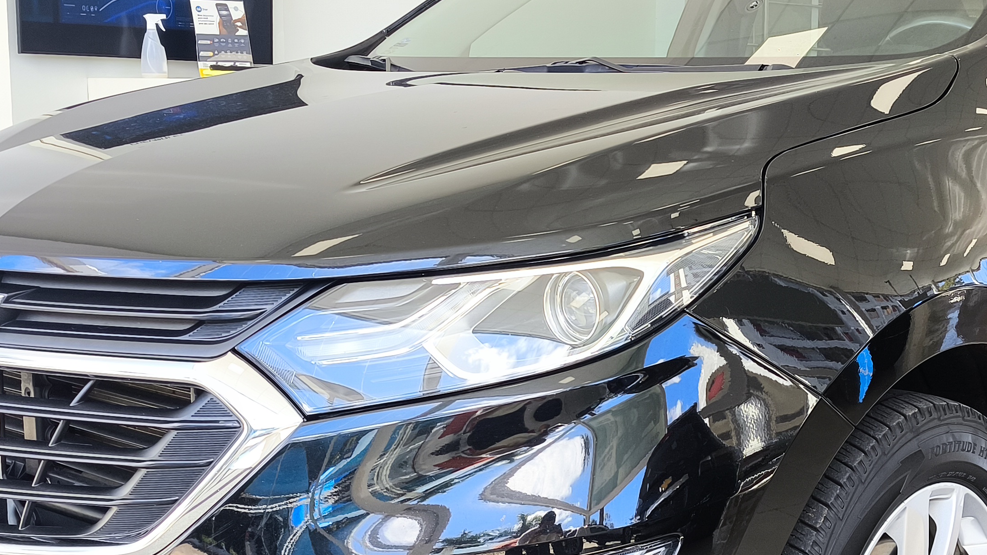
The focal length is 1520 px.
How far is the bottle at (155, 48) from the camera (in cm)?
557.7
